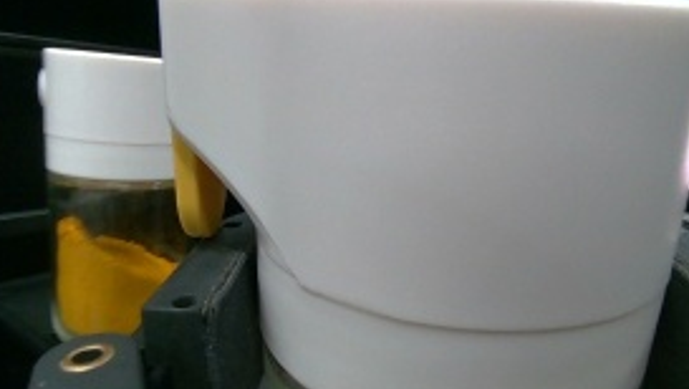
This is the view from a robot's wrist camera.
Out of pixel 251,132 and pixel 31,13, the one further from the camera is pixel 31,13.
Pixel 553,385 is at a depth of 6.2 cm.
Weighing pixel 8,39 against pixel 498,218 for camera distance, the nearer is pixel 498,218.
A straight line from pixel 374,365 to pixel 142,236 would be 16.4 cm long.
